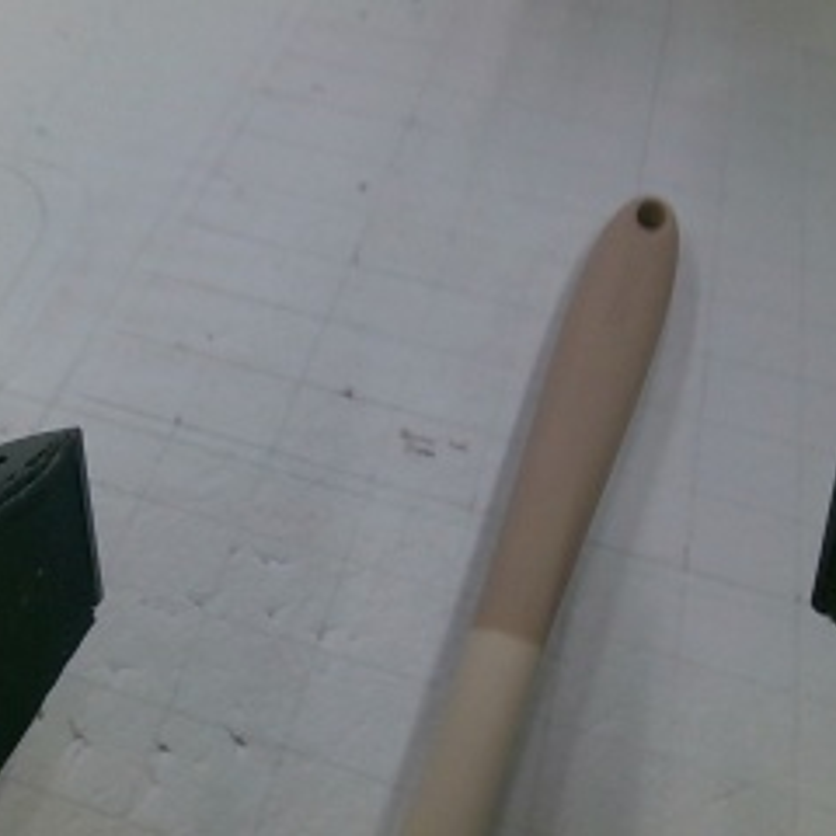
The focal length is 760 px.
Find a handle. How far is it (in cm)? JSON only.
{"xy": [621, 290], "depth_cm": 17.9}
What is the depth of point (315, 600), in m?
0.156
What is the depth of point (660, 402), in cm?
18.2
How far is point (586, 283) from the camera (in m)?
0.185
